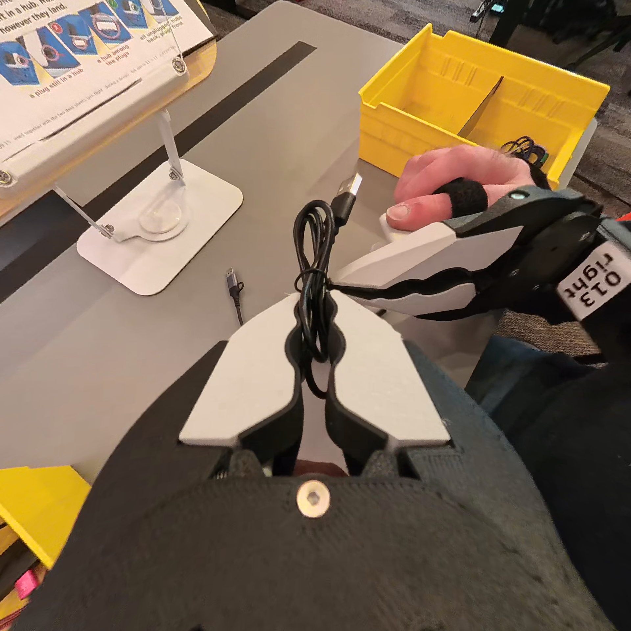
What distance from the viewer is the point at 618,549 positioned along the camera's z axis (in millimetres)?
179

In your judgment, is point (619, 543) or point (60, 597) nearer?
point (60, 597)

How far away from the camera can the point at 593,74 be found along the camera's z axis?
165.5 cm

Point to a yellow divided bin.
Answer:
(478,102)

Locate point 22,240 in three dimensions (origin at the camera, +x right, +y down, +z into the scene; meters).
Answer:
(-0.449, -0.115, 0.405)

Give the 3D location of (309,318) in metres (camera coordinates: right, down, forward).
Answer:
(-0.003, 0.001, 0.120)

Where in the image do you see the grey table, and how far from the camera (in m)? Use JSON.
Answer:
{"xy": [153, 341], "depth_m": 0.350}

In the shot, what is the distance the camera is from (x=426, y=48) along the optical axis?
439 millimetres

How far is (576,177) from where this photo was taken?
1.358m

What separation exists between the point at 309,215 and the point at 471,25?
9.312ft

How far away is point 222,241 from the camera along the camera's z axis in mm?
404

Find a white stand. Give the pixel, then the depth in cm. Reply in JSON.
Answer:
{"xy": [160, 232], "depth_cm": 39.8}

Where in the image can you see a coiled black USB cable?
(312, 239)

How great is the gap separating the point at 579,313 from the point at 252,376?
0.202 metres

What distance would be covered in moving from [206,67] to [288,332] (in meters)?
0.366

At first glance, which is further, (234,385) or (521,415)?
(521,415)

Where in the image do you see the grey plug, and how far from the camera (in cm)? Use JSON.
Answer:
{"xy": [232, 276], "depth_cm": 36.9}

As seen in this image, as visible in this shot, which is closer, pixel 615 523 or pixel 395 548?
pixel 395 548

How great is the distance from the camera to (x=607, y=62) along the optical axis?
170.0 centimetres

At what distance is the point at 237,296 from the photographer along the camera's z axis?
14.28 inches

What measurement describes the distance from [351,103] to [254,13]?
7.295ft

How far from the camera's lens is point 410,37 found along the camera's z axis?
179.2 cm
